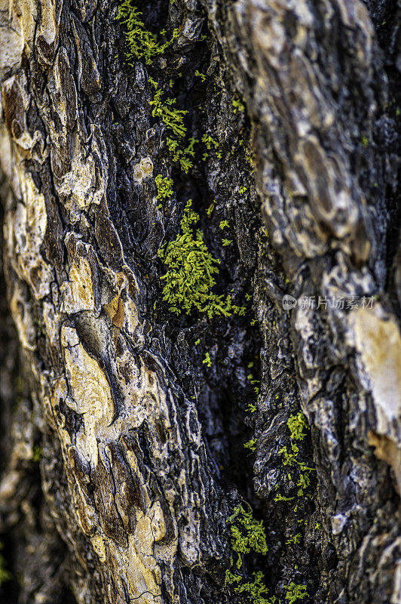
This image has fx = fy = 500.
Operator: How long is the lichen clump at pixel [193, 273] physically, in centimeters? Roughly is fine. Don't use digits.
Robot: five centimetres
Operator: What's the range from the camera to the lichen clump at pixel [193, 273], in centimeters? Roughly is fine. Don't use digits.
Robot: twenty-one centimetres
